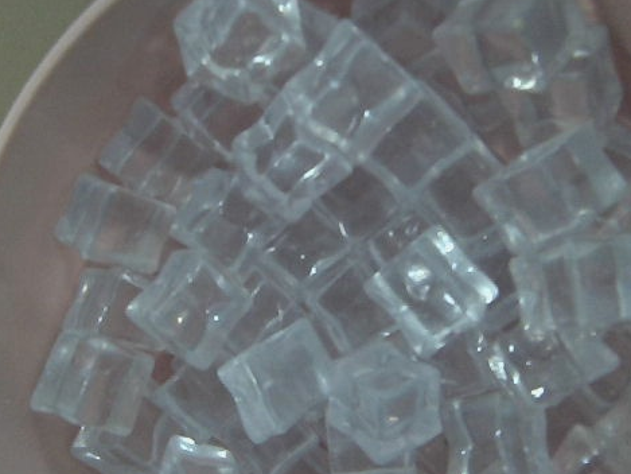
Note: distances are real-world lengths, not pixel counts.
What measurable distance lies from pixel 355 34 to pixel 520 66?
0.041 metres

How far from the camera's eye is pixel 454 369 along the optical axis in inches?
6.82

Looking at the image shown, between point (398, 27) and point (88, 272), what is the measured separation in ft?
0.350

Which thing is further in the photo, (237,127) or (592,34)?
(237,127)

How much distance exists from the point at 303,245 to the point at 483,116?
0.060 meters

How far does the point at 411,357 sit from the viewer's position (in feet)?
0.572

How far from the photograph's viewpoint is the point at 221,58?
0.158 m

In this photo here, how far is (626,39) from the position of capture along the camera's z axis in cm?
15.7

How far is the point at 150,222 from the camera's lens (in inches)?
6.71

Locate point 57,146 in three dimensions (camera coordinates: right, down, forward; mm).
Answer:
(-67, -24, 158)

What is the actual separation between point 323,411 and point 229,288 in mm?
44

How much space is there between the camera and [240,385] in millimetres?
171

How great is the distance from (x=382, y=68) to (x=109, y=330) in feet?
0.333

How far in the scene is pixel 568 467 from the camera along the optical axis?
6.96 inches

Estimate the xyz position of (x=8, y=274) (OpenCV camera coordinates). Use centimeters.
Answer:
(-7.8, 0.9, 15.4)

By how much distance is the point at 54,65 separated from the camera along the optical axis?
0.478ft

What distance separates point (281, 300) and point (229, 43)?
2.80 inches

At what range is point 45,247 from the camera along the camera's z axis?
16.4 centimetres

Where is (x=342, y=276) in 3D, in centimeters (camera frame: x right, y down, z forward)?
(0.8, 1.1, 17.8)
